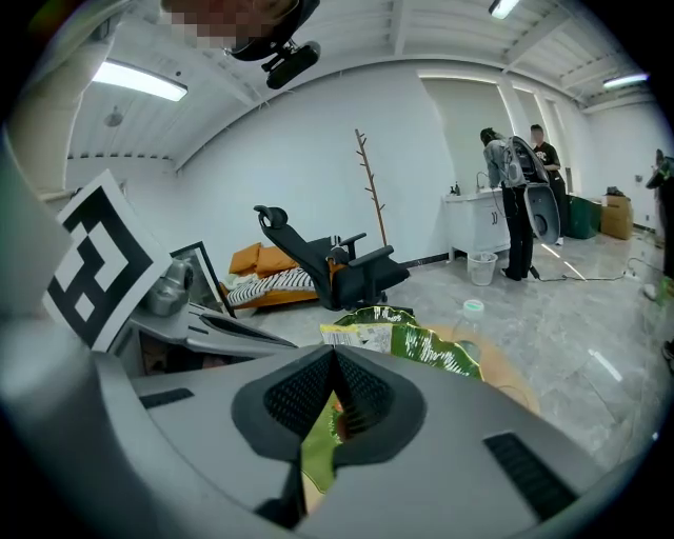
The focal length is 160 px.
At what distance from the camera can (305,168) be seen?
5.736 feet

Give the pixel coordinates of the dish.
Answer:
(452, 357)

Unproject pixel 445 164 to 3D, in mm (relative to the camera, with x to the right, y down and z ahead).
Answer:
(1298, -1206, 1449)

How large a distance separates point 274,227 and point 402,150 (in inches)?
66.72

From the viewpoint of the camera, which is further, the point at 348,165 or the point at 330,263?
the point at 348,165

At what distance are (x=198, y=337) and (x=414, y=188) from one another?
2.07 meters

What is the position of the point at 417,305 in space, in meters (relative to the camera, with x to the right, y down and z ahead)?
(0.707, 0.330, 1.257)

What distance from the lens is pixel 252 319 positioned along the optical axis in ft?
6.10

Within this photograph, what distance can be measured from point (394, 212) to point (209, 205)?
2777mm

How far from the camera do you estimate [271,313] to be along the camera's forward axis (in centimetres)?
187.3

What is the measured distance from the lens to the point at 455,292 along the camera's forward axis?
1.23 meters

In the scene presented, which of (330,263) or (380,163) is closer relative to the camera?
(330,263)

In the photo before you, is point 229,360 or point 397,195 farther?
point 397,195

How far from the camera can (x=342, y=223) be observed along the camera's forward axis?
75.19 inches

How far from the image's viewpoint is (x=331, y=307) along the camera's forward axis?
1.00 m

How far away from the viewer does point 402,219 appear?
1.76m

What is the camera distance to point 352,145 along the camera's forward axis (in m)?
1.57

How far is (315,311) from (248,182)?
6.378 feet
